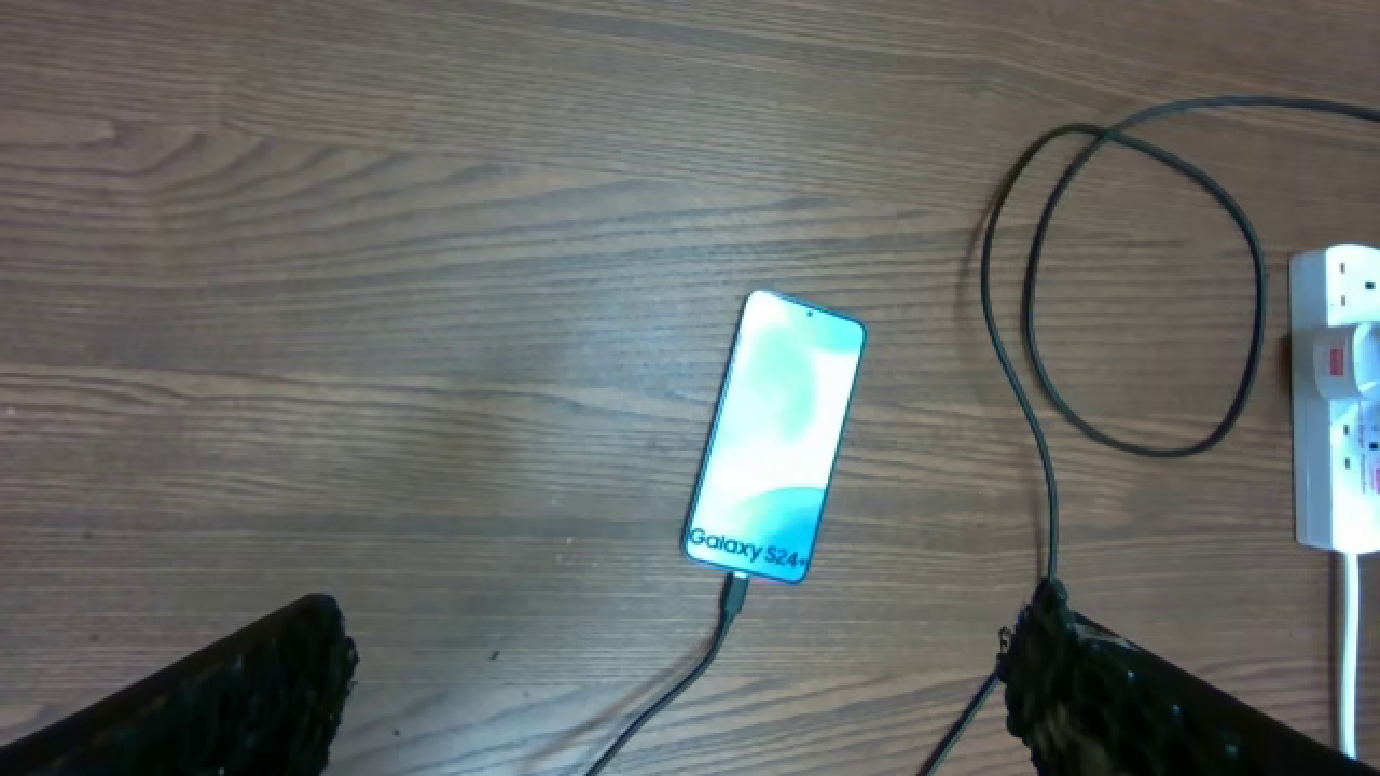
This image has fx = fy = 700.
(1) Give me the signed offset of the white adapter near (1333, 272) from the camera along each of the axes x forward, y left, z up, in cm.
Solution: 46.6, -43.1, 7.8
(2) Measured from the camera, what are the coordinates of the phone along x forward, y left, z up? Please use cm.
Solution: 40.5, -6.2, 2.4
